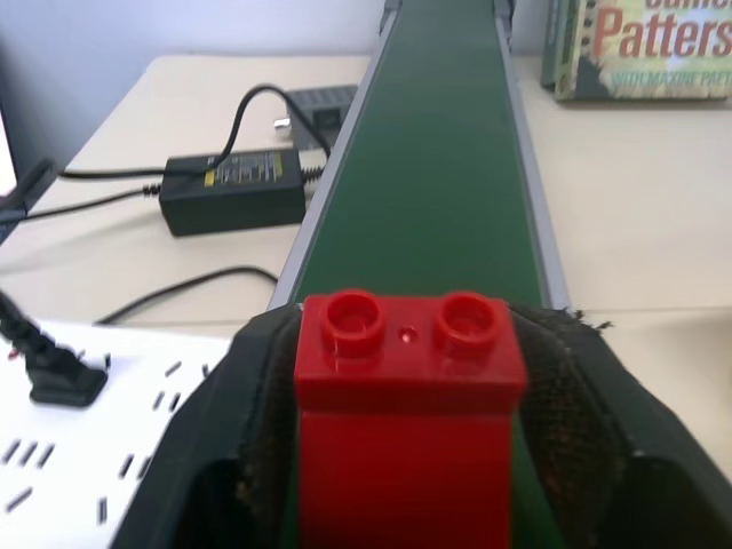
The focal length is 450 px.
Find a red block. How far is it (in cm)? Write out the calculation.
Location: (410, 383)
Opposite edges: (301, 419), (510, 419)
Apparent span = 510 − 301 = 209 px
Physical span ≈ 3.6 cm
Distance from the camera = focal length × physical span / apparent span = 450 × 3.6 / 209 = 7.8 cm
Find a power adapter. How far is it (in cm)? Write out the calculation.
Location: (255, 189)
Opposite edges: (159, 198), (303, 186)
Apparent span = √((303 − 159)² + (198 − 186)²) = 144 px
Physical span ≈ 9.1 cm
Distance from the camera = focal length × physical span / apparent span = 450 × 9.1 / 144 = 28.4 cm
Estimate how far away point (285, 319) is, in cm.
9.0
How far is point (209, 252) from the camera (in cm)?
29.0
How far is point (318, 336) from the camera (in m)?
0.080
